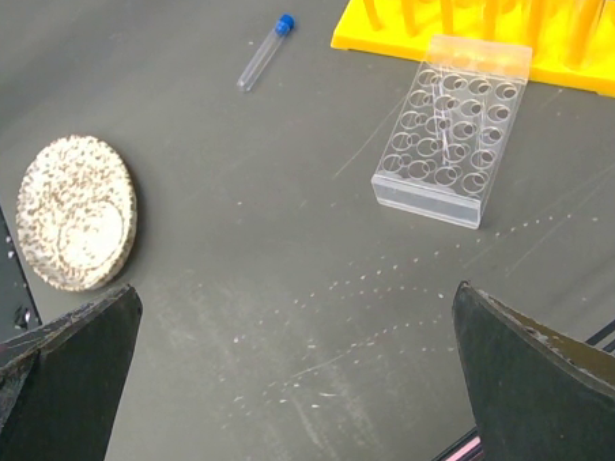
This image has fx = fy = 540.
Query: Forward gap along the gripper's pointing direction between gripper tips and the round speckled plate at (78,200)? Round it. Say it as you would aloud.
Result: twenty-five centimetres
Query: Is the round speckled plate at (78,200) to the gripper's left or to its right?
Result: left
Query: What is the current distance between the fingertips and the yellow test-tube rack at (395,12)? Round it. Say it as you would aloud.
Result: thirty-seven centimetres
